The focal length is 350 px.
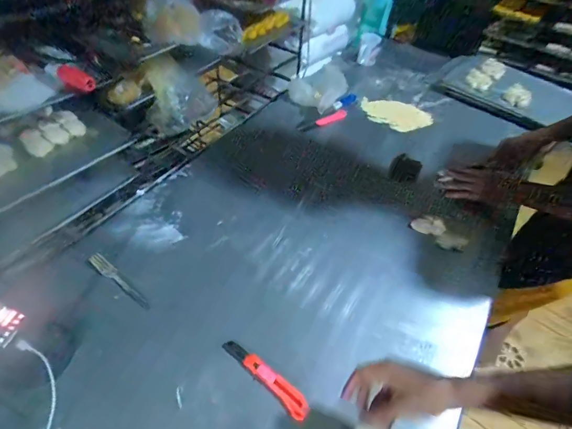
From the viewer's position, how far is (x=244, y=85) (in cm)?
138.6

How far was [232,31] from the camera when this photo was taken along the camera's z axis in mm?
783

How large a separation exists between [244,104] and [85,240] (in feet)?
2.96

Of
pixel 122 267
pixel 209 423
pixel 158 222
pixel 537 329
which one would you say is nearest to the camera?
pixel 209 423

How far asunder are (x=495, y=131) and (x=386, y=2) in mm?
672

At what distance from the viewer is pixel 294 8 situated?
110.5 centimetres

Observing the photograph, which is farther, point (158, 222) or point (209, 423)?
point (158, 222)

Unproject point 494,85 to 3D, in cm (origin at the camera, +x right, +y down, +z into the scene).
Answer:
(68.8, -42.7, 116.4)

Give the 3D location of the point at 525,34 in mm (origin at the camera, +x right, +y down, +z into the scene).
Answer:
(1067, -803, 1568)

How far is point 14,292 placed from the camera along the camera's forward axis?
633 mm

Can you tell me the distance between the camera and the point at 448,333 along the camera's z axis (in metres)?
0.66

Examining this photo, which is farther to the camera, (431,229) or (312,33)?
(312,33)

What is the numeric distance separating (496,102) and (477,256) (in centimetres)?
60.2

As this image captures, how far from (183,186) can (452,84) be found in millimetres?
937

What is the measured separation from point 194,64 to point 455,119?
0.83 m

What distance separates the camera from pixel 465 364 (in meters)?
0.63

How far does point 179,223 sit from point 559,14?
1794 millimetres

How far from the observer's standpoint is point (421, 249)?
2.840 ft

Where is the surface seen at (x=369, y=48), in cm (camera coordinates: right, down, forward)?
(30.2, -60.2, 127.9)

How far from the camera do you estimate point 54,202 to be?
71.3cm

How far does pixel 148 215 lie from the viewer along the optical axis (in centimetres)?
82.6

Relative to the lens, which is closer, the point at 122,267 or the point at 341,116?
the point at 122,267

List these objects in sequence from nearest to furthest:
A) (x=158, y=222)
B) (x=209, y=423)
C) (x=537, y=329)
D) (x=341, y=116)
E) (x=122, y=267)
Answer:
(x=209, y=423)
(x=122, y=267)
(x=158, y=222)
(x=341, y=116)
(x=537, y=329)
